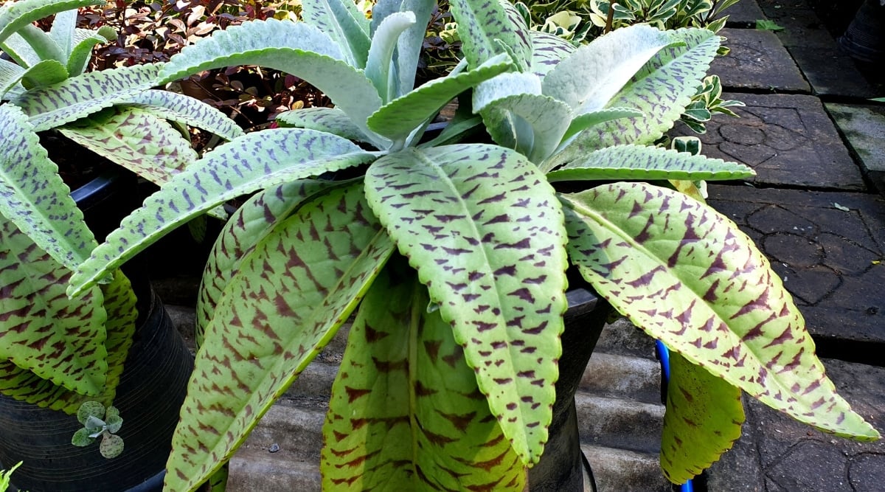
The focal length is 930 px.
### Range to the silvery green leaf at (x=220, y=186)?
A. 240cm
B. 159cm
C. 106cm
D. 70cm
D. 70cm

